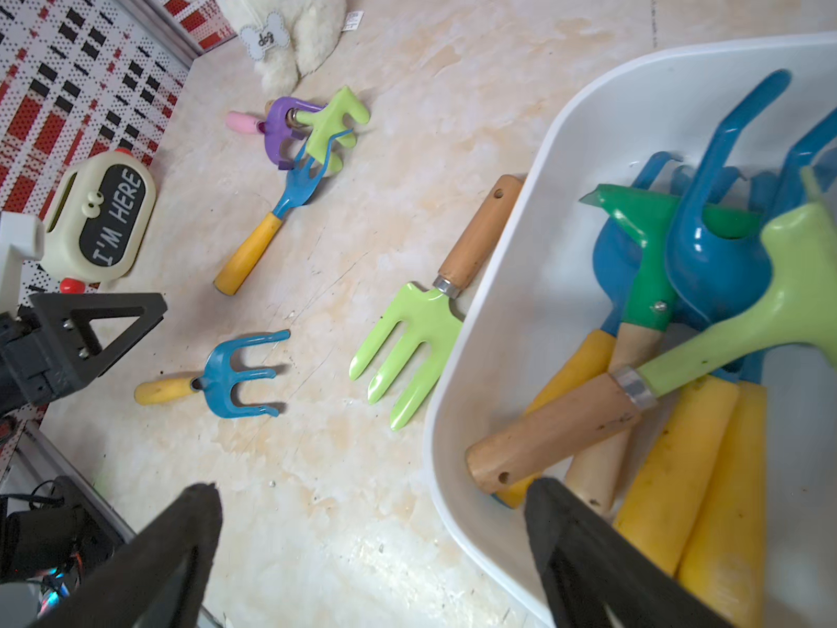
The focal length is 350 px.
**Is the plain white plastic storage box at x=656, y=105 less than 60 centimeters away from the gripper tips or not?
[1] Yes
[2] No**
1

